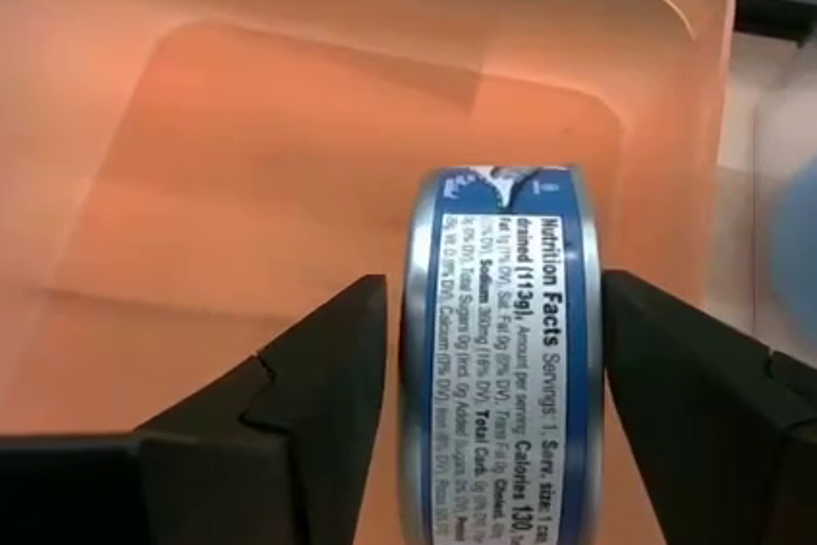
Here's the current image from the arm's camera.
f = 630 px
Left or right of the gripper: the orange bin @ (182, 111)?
left
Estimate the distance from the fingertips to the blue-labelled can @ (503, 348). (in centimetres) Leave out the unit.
1.0
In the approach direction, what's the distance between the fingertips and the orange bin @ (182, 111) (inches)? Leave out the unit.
4.4
